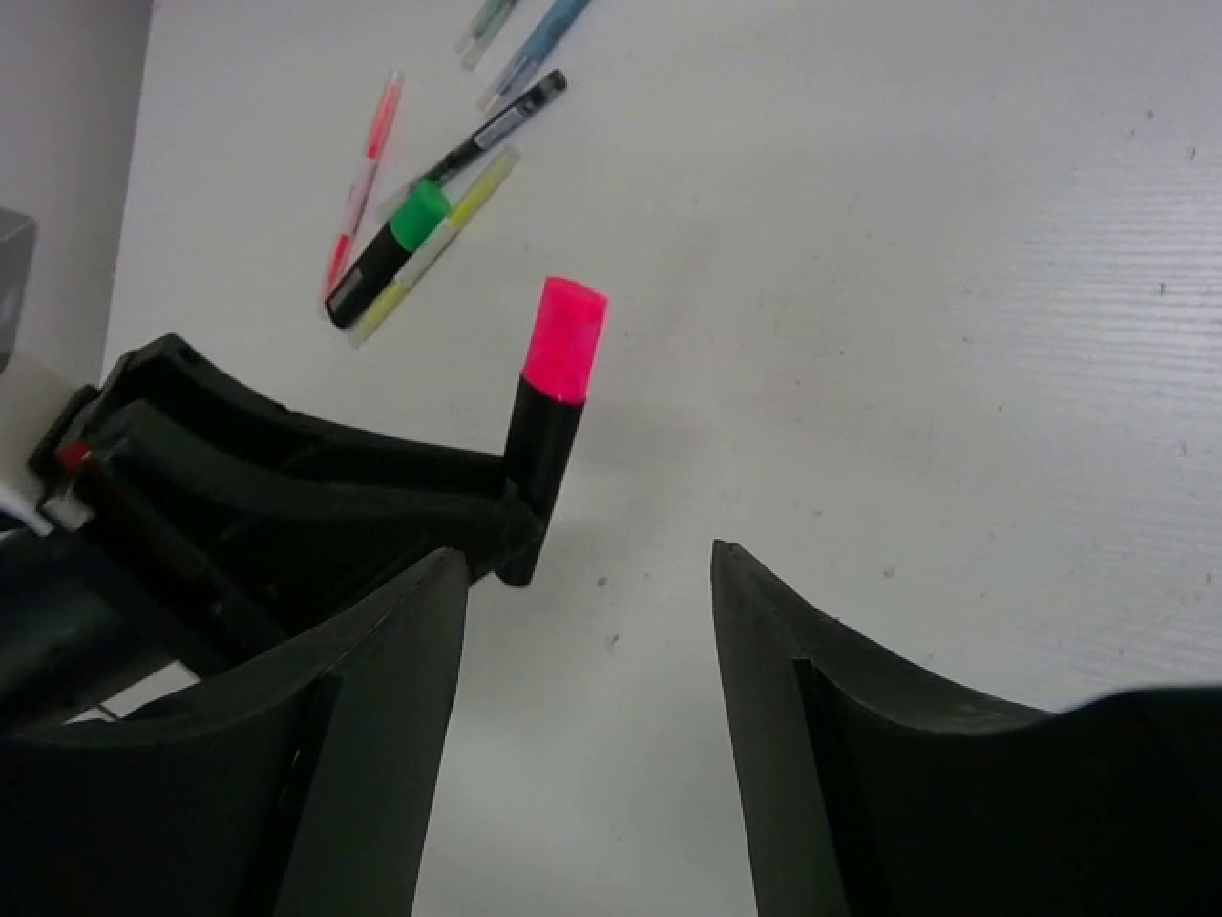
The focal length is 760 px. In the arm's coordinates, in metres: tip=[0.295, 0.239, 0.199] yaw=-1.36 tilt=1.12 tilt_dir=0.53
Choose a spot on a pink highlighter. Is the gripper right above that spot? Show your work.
Pink highlighter: at (562, 354)
Going straight down, the gripper lands at: (848, 568)
Gap right in the image ≈ -0.051 m
Gap up in the image ≈ 0.066 m
Image right, in the arm's axes = (cos(yaw), sin(yaw)) = (cos(-1.36), sin(-1.36)) = (0.209, -0.978)
Image up, in the arm's axes = (-sin(yaw), cos(yaw)) = (0.978, 0.209)
Move = gap right × image right + gap up × image up = -0.051 × (0.209, -0.978) + 0.066 × (0.978, 0.209) = (0.054, 0.064) m
Goal = tip + move = (0.295, 0.239) + (0.054, 0.064) = (0.349, 0.303) m
Length of the move = √(0.054² + 0.064²) = 0.084 m
Lined up (within 0.02 m)? 0.084 ≥ 0.02, so no
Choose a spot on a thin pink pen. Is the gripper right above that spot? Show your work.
Thin pink pen: at (379, 132)
Going straight down, the gripper lands at: (848, 568)
Gap right in the image ≈ -0.258 m
Gap up in the image ≈ 0.265 m
Image right, in the arm's axes = (cos(yaw), sin(yaw)) = (cos(-1.36), sin(-1.36)) = (0.209, -0.978)
Image up, in the arm's axes = (-sin(yaw), cos(yaw)) = (0.978, 0.209)
Move = gap right × image right + gap up × image up = -0.258 × (0.209, -0.978) + 0.265 × (0.978, 0.209) = (0.205, 0.308) m
Goal = tip + move = (0.295, 0.239) + (0.205, 0.308) = (0.500, 0.547) m
Length of the move = √(0.205² + 0.308²) = 0.370 m
Lined up (within 0.02 m)? 0.370 ≥ 0.02, so no
